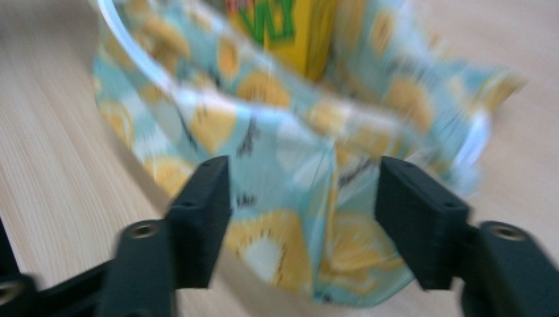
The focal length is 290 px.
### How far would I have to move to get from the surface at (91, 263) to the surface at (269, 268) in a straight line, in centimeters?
Roughly 9.9 centimeters in a straight line.

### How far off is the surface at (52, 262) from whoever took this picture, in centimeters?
Roughly 15.2 centimeters.

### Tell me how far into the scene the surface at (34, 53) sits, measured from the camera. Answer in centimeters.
It's about 24.7 centimeters away.

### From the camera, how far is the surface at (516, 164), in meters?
Looks like 0.184 meters.

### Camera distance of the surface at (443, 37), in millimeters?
Looks like 255 millimeters.

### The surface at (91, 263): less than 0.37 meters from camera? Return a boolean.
true

